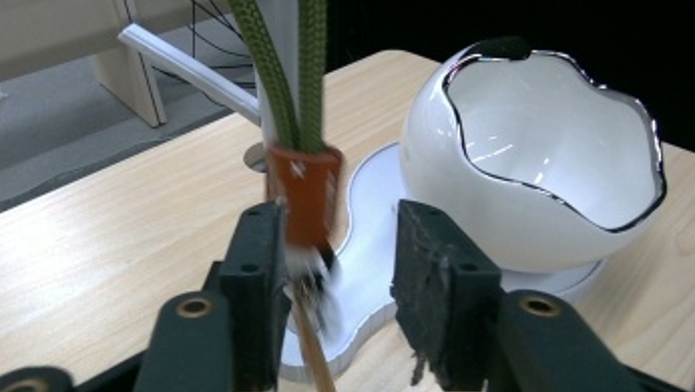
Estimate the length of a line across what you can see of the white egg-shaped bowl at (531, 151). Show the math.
Physical span ≈ 12.3 cm
Edges: (422, 90), (643, 229)
Span in the image = √((643 − 422)² + (229 − 90)²) = 261 px
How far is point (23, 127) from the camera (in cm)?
167.7
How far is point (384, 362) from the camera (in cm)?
22.8
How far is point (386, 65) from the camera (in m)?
0.503
